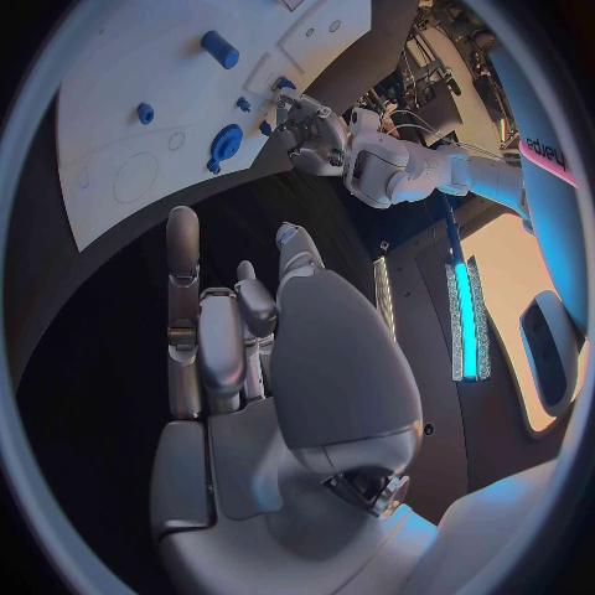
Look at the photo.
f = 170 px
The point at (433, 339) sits 1.16 m from the camera.
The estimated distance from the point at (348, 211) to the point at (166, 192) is 2.72 m.
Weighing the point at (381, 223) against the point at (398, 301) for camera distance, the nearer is the point at (398, 301).
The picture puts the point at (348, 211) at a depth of 2.48 m.
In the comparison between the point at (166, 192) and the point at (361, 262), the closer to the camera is the point at (166, 192).
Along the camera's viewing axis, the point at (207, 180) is 0.30 m out.
